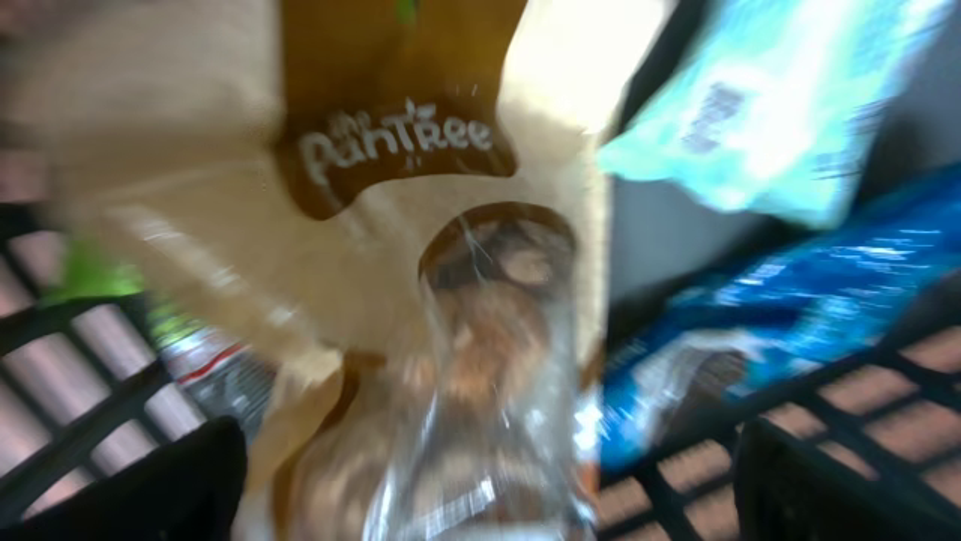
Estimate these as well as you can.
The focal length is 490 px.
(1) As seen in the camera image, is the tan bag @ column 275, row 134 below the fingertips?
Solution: No.
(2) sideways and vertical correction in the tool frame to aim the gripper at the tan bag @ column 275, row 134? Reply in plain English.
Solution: To line the gripper up with the tan bag @ column 275, row 134 in its own frame, it should move 7.0cm left and 4.2cm up.
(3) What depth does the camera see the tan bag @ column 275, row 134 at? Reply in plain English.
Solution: The tan bag @ column 275, row 134 is at a depth of 16.5cm.
